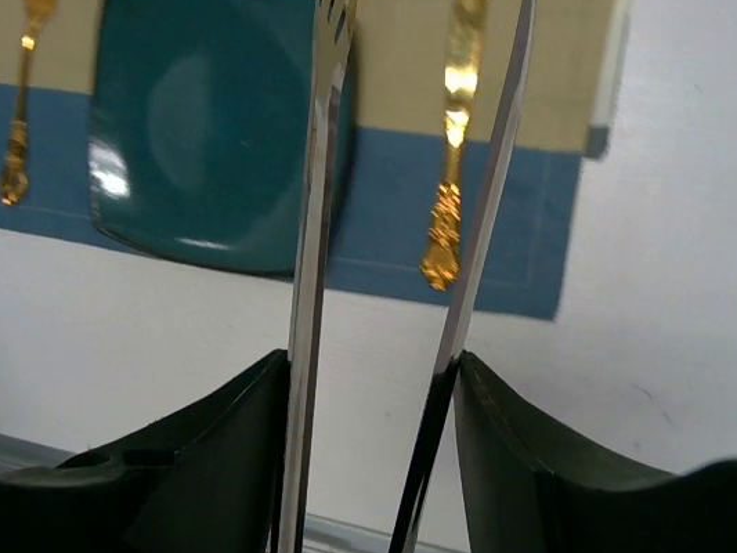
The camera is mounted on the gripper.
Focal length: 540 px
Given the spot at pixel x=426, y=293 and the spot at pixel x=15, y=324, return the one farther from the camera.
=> the spot at pixel x=15, y=324
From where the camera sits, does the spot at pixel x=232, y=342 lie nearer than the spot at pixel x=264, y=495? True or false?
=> false
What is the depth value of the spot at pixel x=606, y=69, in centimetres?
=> roughly 31.0 cm
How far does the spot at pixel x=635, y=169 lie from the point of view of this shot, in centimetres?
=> roughly 31.4 cm
